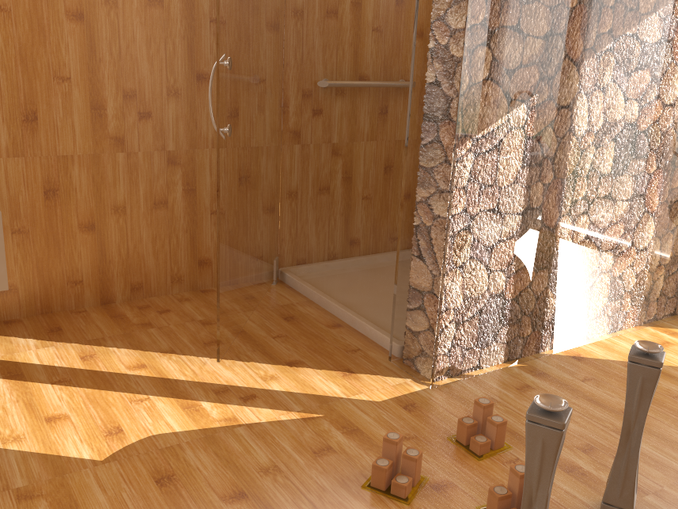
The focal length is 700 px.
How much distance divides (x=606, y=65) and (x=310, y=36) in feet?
4.40

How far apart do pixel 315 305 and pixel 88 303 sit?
3.21ft

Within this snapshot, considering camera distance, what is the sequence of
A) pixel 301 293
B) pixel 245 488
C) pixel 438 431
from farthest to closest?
pixel 301 293
pixel 438 431
pixel 245 488

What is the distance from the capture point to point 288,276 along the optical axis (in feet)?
11.1

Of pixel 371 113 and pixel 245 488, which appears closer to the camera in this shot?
pixel 245 488

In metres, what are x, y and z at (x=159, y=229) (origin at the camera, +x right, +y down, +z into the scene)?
(-0.79, -0.11, 3.07)

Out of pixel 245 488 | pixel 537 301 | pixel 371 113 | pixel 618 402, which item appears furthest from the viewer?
pixel 371 113

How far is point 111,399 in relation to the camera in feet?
7.48

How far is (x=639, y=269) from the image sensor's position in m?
2.94

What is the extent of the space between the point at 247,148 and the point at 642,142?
1.52 metres

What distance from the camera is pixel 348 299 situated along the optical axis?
320cm

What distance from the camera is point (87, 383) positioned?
2370 mm

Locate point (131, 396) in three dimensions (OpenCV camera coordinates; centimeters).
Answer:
(-68, 46, 230)

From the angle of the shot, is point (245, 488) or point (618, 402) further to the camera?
point (618, 402)

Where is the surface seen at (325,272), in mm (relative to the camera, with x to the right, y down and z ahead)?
(-68, 92, 3539)

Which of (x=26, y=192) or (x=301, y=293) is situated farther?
(x=301, y=293)

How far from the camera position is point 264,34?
275cm

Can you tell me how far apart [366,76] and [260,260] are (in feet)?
3.58

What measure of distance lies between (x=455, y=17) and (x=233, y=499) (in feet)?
4.99

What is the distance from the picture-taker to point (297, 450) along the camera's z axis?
2.06 meters

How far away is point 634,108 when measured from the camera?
2.63 m

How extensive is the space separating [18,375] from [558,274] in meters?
1.97

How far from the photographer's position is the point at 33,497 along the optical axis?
1795mm
